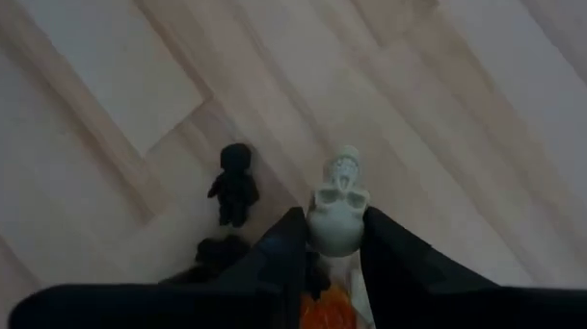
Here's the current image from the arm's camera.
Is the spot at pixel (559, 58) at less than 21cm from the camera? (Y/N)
Y.
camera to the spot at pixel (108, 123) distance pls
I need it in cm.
14.8
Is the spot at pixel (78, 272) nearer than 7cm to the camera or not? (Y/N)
N.
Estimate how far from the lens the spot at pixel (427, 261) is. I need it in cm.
6.5
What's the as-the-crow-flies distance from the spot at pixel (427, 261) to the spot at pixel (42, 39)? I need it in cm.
18.6
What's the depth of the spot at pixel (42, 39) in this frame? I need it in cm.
14.8
